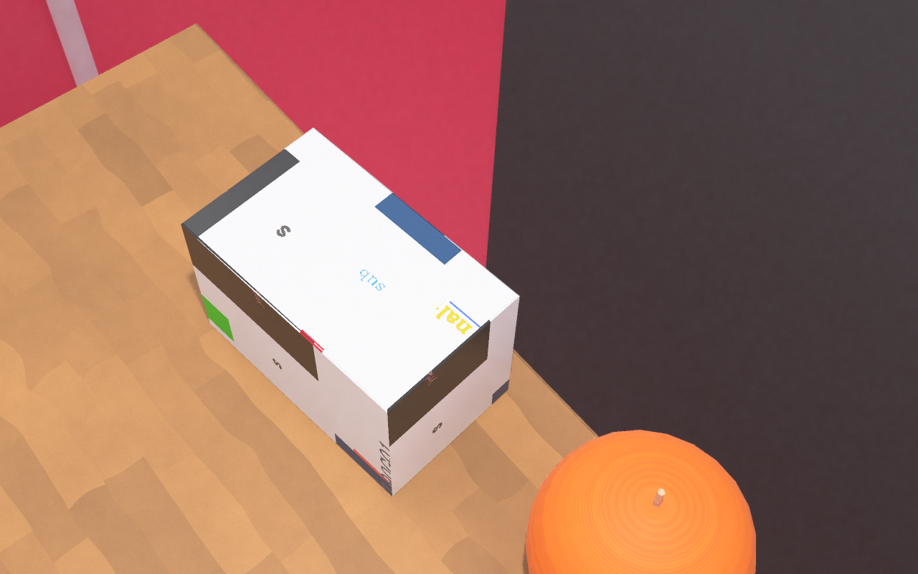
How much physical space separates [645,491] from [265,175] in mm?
194

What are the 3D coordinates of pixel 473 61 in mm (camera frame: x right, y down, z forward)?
(20, -303, 1620)

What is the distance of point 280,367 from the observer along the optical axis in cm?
49.3

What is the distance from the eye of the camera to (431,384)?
44.3 cm

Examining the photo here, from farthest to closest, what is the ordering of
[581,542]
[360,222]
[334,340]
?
[360,222] > [334,340] > [581,542]

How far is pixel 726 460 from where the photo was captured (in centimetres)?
94.7

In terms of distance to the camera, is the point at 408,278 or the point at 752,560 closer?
the point at 752,560

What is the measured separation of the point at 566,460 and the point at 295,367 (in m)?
0.115

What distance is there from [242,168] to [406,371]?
190 millimetres

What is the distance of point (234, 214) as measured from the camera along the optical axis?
47.2 centimetres

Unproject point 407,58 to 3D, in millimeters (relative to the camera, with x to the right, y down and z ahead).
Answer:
(-69, -306, 1620)

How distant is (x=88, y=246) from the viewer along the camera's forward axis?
55.4 centimetres

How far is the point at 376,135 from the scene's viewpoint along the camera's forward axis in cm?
154.6

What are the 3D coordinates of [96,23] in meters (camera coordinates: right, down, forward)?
(-0.493, -0.358, 1.641)

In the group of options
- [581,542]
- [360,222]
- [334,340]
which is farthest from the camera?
[360,222]

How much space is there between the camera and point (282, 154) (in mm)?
488

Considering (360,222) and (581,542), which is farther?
(360,222)

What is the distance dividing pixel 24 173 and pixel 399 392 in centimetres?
25.3

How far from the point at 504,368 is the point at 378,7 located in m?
1.253

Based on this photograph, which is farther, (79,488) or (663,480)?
(79,488)

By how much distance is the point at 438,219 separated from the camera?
147.7 cm

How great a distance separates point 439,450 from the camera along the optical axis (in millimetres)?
501

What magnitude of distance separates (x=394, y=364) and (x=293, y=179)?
9.4cm
